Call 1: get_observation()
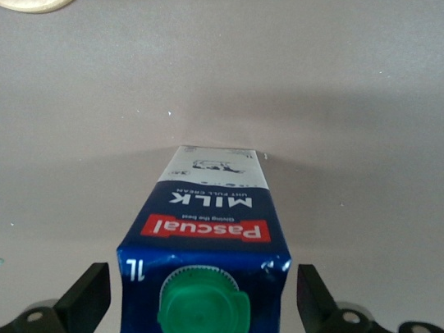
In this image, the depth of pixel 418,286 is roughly 35.7 cm.
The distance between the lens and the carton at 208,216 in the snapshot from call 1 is 16.2 cm.
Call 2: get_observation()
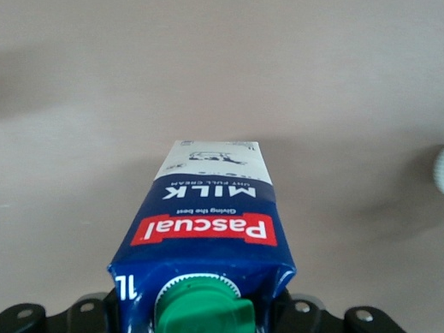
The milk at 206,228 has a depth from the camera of 13.2 cm.
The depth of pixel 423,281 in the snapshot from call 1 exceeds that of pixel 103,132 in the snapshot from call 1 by 4.6 cm.
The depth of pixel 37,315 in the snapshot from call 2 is 10.5 cm.
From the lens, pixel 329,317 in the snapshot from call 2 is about 10.8 cm away.
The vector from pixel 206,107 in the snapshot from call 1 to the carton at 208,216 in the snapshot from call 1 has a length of 16.1 cm.
